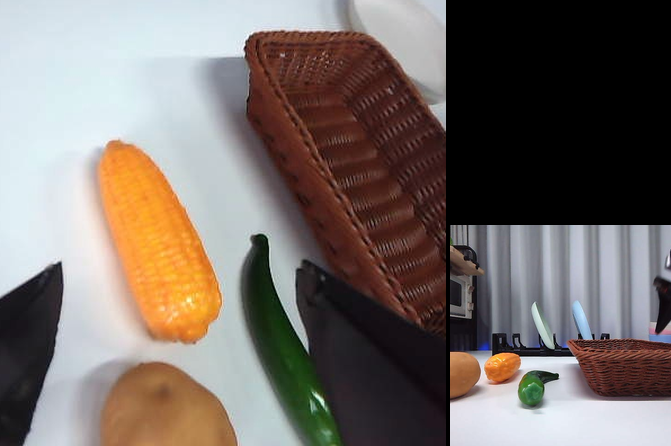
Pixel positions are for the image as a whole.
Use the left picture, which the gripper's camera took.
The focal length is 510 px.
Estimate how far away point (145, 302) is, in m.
0.272
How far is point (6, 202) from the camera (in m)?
0.317
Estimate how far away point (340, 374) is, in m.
0.105
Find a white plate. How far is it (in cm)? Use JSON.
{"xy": [409, 34], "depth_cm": 69.7}
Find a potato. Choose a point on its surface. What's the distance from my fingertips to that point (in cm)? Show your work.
Where the fingertips would meet: at (180, 279), depth ≈ 13.3 cm
Potato: at (167, 406), depth ≈ 22.8 cm
Forward = object depth - fingertip depth = 22.8 - 13.3 = 9.5 cm
Right of the fingertips ≈ -0.6 cm
Down from the fingertips ≈ 7.5 cm
Distance = √(forward² + right² + down²) = √(9.5² + (-0.6)² + 7.5²) = 12.1 cm
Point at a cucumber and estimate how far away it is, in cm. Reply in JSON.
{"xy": [285, 346], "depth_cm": 31.2}
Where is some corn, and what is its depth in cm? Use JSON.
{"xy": [156, 239], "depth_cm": 27.9}
